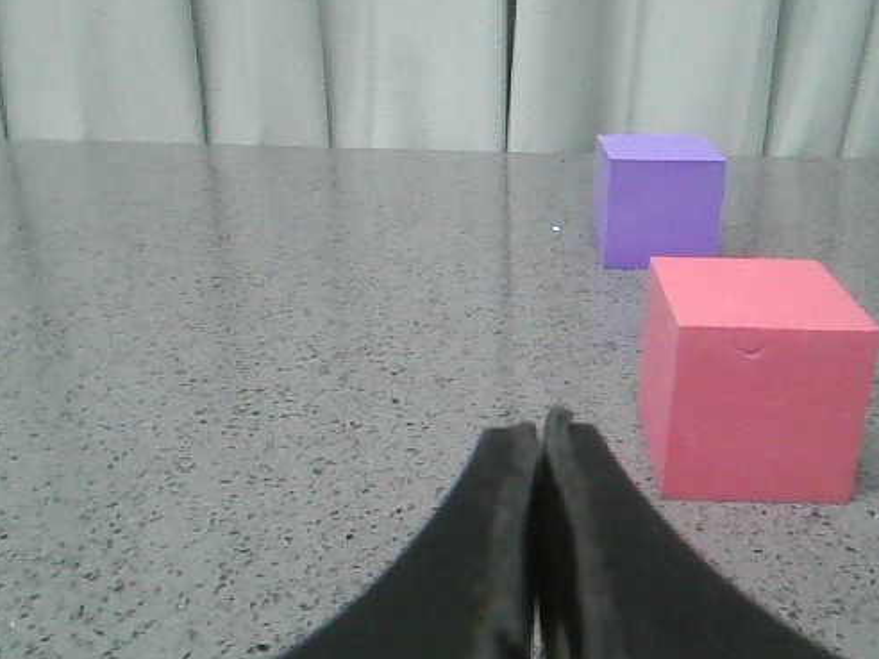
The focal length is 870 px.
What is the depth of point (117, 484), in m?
0.272
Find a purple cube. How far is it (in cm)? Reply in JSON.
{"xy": [661, 184], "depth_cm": 44.8}
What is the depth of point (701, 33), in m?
0.679
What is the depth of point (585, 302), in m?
0.418
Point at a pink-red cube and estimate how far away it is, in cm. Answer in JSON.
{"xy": [760, 347], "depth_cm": 25.3}
